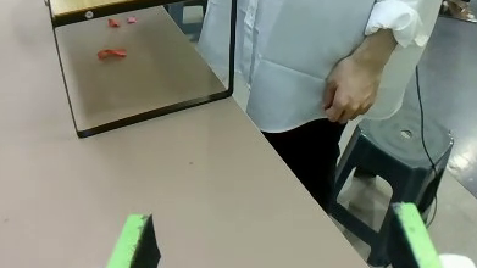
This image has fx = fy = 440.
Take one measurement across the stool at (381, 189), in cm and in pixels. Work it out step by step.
True size ≈ 44.4 cm
Edge pixels: (358, 236), (419, 114)
Size in pixels = √((419 − 358)² + (236 − 114)²) = 136 px
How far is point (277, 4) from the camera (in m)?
0.687
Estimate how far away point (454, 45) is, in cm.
259.9
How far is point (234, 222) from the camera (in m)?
0.425
